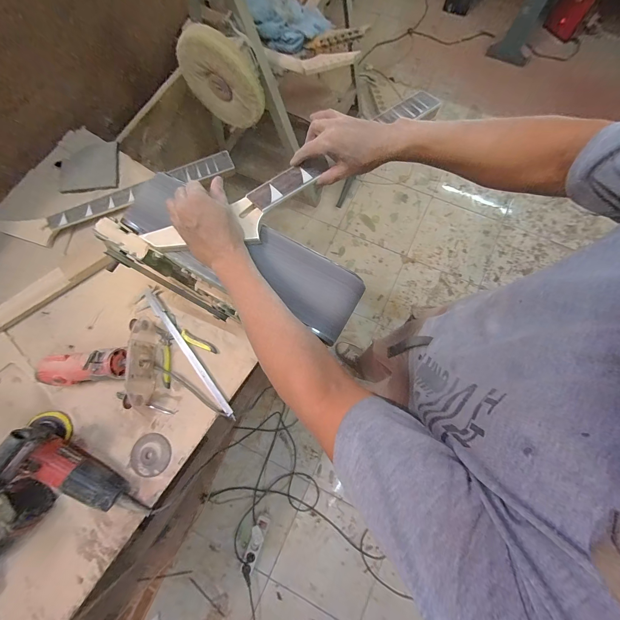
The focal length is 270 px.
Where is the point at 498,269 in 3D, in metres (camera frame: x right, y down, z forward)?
(0.969, -0.211, 1.389)

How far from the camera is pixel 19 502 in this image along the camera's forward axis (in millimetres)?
543

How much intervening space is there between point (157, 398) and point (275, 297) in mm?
479

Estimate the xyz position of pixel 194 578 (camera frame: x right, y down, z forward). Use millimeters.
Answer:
(-478, 1113, 1118)

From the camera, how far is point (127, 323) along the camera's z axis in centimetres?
67.2

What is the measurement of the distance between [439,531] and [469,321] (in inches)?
12.17

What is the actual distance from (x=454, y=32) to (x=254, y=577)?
10.107 feet

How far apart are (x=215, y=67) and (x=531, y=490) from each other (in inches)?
41.74

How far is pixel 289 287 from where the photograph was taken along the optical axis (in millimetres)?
405

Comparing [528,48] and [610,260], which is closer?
[610,260]

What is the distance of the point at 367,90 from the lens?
5.201 feet

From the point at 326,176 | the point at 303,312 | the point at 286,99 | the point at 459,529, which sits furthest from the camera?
the point at 286,99

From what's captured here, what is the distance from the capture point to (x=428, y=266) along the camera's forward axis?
140.8 cm

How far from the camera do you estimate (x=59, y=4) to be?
71.1cm

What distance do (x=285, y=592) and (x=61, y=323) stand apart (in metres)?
1.307

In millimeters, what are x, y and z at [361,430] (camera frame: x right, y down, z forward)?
(42, 100, 224)

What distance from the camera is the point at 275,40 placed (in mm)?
912

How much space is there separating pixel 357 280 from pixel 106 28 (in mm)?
1114

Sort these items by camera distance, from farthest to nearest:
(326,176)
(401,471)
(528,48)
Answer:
(528,48)
(326,176)
(401,471)

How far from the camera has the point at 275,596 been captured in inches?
43.30

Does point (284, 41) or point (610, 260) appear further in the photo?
point (284, 41)

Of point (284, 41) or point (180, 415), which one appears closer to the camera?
point (180, 415)

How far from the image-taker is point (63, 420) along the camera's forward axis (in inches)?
24.29
